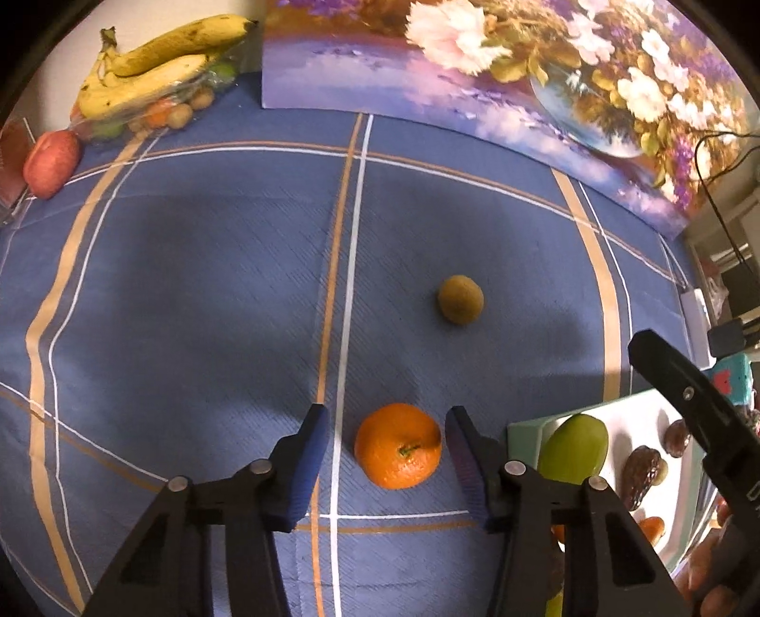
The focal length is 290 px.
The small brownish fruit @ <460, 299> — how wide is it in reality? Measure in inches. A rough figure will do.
Roughly 1 in.
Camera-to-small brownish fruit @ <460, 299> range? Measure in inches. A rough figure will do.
6 in from the camera.
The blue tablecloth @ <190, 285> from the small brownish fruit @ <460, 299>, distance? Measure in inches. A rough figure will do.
About 6 in.
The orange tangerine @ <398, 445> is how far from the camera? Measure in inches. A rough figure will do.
4 in.
